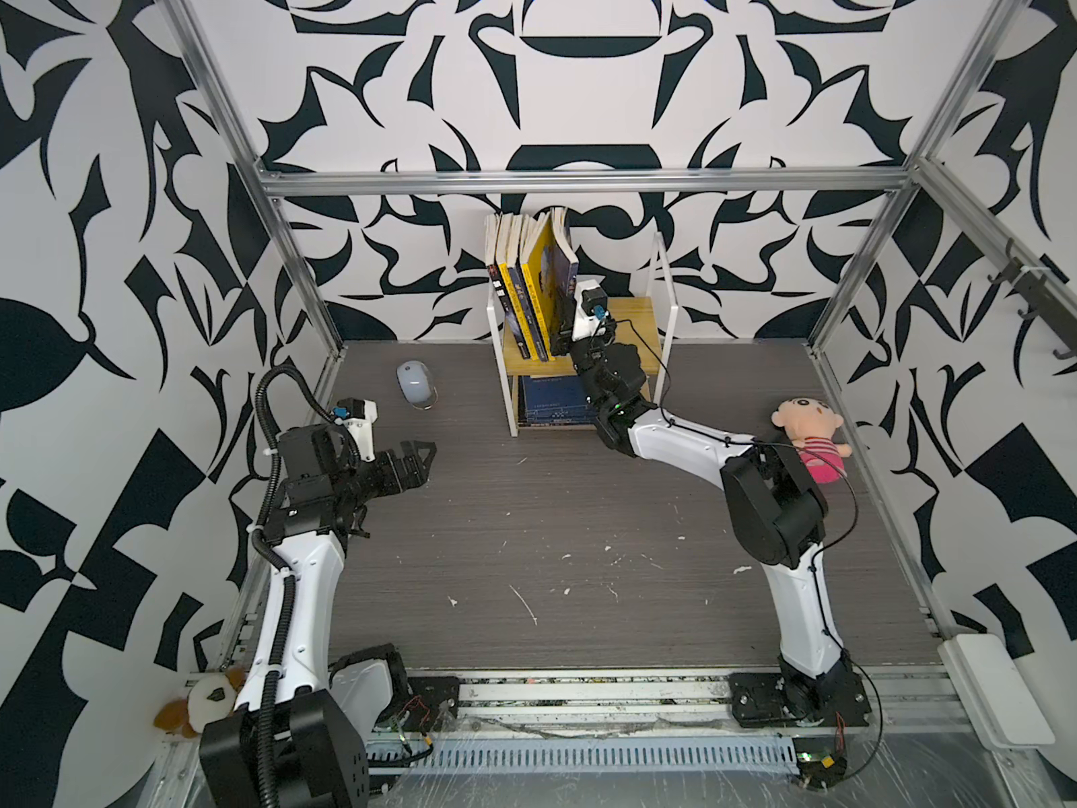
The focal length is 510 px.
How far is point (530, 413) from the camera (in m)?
1.006
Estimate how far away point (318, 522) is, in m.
0.555
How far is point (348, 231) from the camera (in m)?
1.055
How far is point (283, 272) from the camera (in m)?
1.077
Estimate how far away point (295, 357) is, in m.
1.105
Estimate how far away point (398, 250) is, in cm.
109.2
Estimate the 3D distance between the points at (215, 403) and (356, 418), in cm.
32.7
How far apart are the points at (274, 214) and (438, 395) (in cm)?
47.5
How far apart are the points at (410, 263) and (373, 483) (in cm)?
59.1
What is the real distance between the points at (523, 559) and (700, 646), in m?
0.322
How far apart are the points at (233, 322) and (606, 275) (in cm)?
74.8
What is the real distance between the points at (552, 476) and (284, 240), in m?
0.721
